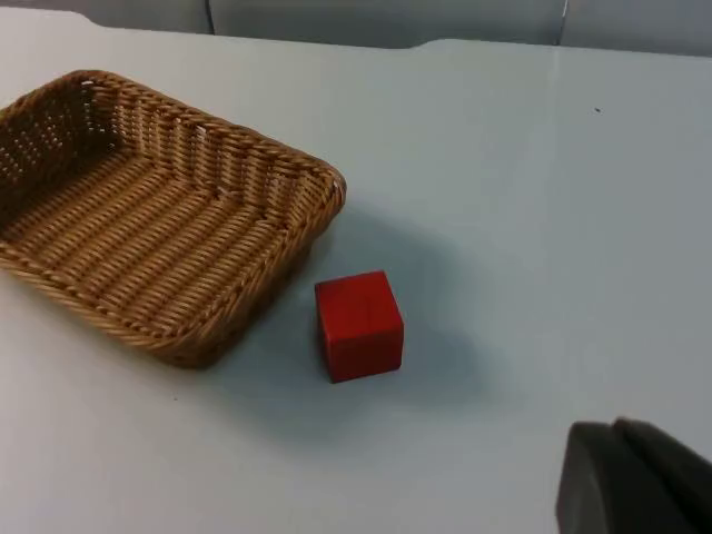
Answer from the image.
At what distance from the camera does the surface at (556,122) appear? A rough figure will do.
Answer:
around 0.64m
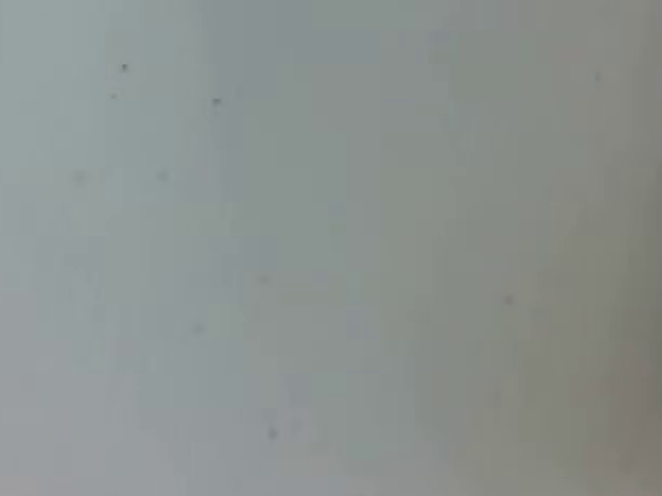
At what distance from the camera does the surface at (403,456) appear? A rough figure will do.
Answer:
around 0.15m
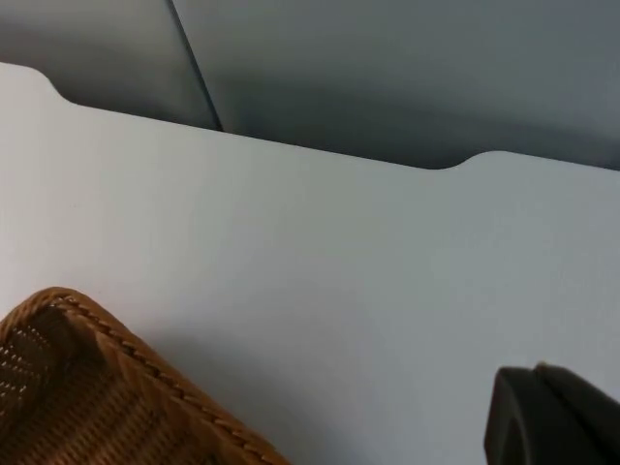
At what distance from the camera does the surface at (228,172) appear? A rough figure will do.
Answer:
around 0.52m
